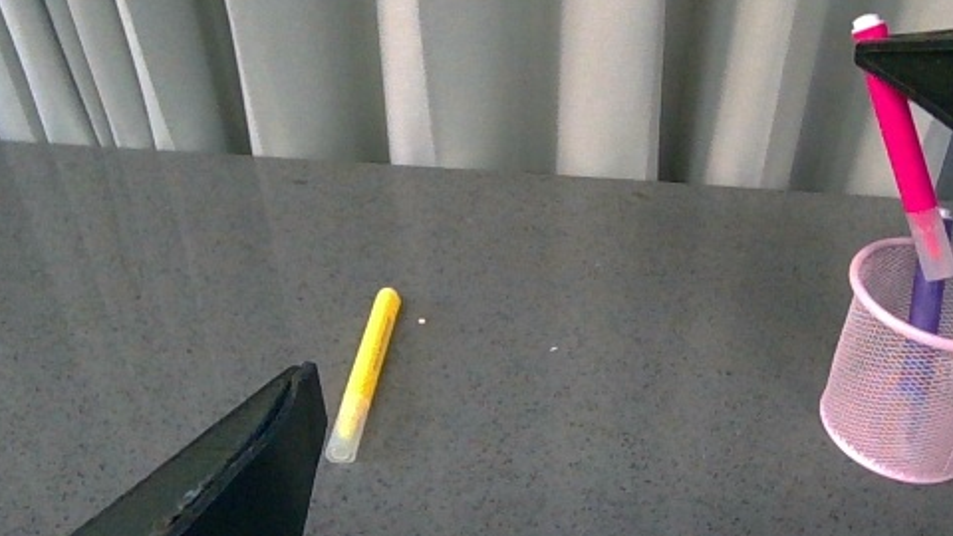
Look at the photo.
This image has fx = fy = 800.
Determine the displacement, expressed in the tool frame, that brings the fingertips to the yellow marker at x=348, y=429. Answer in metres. left by 0.119 m, down by 0.226 m, forward by 0.226 m
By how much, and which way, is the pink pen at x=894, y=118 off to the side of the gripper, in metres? right by 0.137 m
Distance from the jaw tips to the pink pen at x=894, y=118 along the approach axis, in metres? 0.246 m
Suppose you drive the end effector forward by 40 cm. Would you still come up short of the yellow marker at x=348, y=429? no
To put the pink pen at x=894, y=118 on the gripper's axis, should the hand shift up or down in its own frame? down
